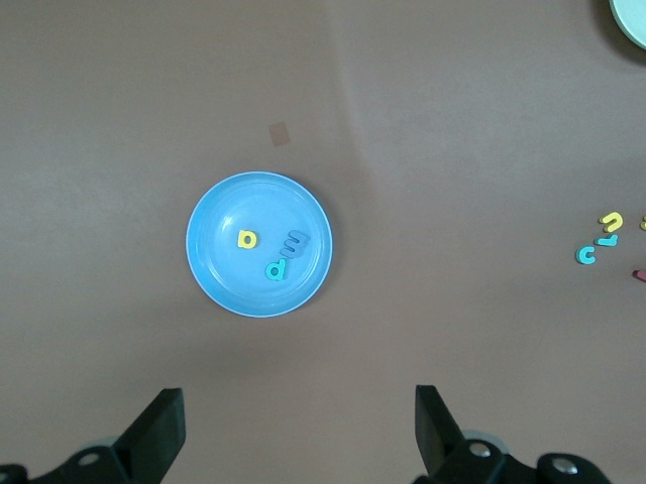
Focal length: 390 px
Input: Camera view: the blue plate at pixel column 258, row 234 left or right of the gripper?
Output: left
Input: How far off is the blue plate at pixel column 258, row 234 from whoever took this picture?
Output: 54.5 centimeters
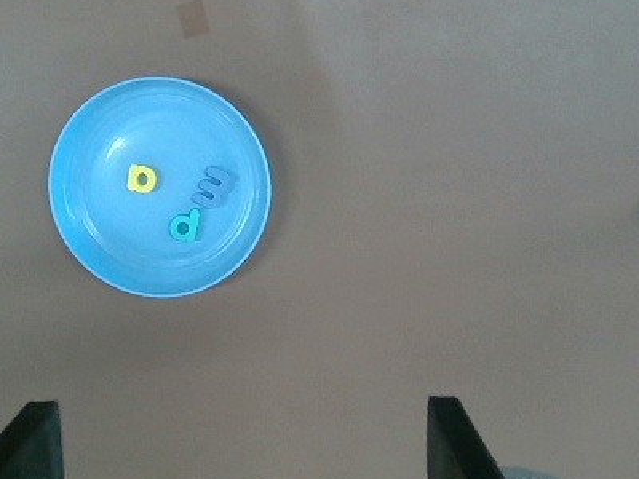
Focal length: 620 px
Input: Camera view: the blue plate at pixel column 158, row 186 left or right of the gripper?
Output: left
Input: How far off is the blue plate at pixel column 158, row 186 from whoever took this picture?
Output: 56.8 centimeters
